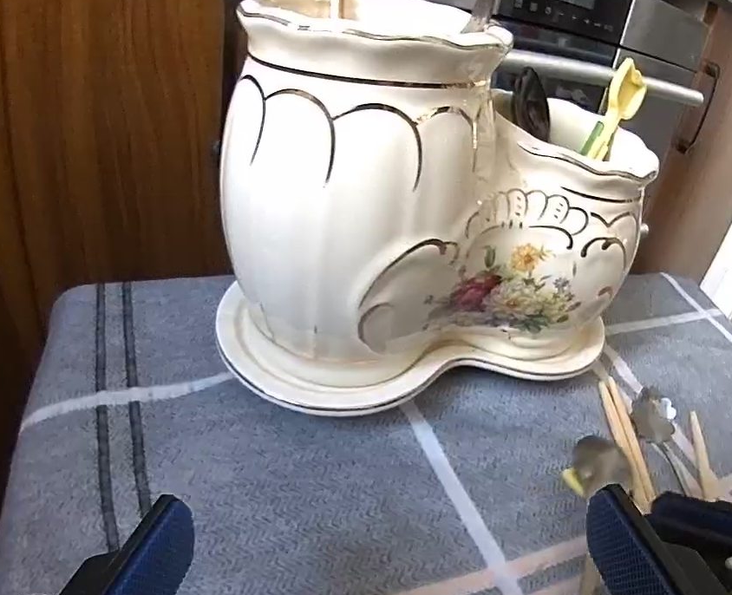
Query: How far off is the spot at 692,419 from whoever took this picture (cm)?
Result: around 24.1 cm
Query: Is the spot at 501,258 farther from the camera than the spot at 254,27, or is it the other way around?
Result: the spot at 501,258
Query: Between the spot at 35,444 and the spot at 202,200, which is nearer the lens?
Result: the spot at 35,444
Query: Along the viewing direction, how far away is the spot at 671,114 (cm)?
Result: around 61.8 cm
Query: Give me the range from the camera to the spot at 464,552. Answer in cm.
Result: around 17.4 cm
